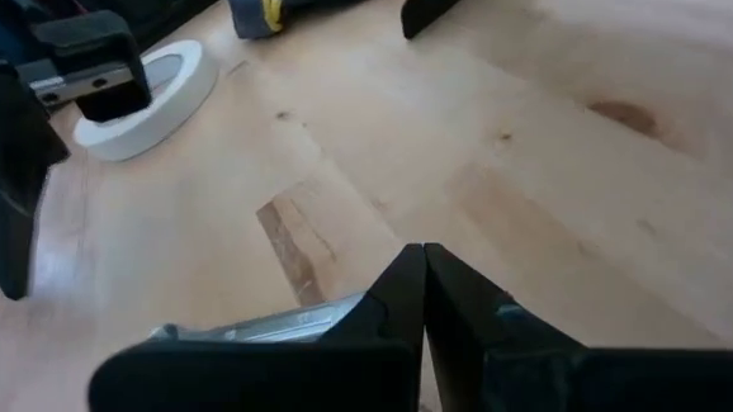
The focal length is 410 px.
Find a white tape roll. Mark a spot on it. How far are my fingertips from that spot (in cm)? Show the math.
Where the fingertips would meet: pixel (422, 256), depth ~ 10.9 cm
White tape roll: pixel (180, 67), depth ~ 29.9 cm
Ahead = object depth - fingertip depth = 29.9 - 10.9 = 19.0 cm
Right of the fingertips ~ -15.9 cm
Down from the fingertips ~ -10.6 cm
Straight-line distance = sqrt(ahead**2 + right**2 + down**2) = sqrt(19.0**2 + (-15.9)**2 + (-10.6)**2) = 26.9 cm
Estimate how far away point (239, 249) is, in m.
0.185
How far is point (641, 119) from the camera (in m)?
0.146
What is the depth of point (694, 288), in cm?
10.8
